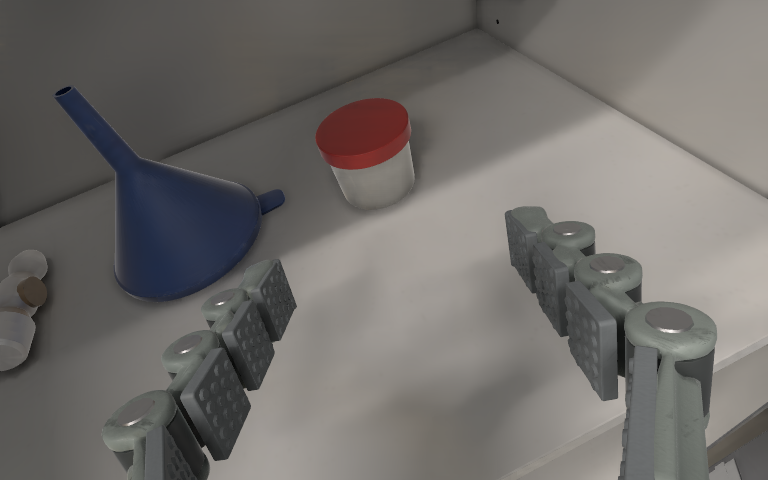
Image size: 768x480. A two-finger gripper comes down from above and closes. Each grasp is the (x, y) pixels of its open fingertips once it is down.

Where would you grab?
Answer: [[314, 179], [429, 143]]

